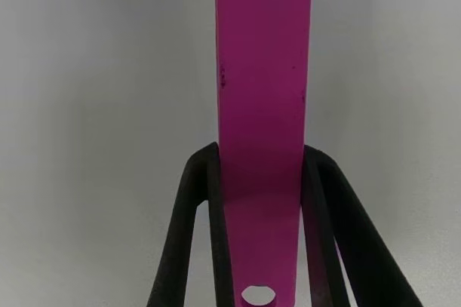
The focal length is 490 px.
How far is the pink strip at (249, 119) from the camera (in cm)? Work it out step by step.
True span ≈ 1.9 cm
Edge pixels: (218, 119), (304, 119)
Apparent span = 304 - 218 = 86 px
Depth = focal length × true span / apparent span = 490 × 1.9 / 86 = 10.8 cm
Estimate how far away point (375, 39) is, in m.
0.145
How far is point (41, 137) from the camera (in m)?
0.154
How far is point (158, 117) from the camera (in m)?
0.152
